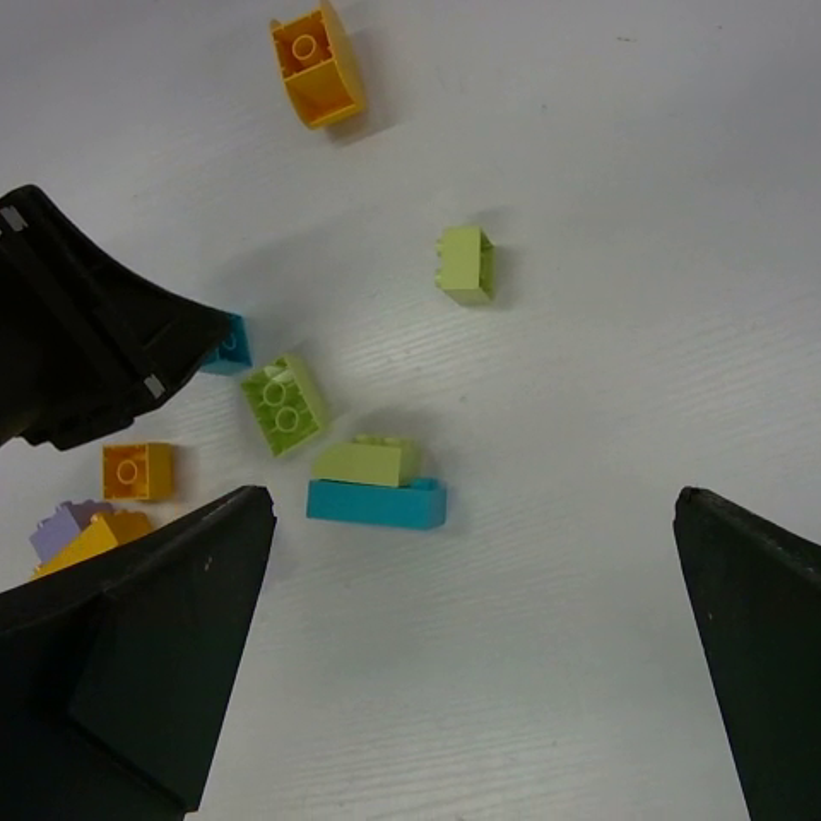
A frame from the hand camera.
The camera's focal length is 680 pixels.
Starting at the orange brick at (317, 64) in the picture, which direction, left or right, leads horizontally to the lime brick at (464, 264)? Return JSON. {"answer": "right"}
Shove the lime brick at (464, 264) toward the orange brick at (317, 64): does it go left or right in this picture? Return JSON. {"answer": "left"}
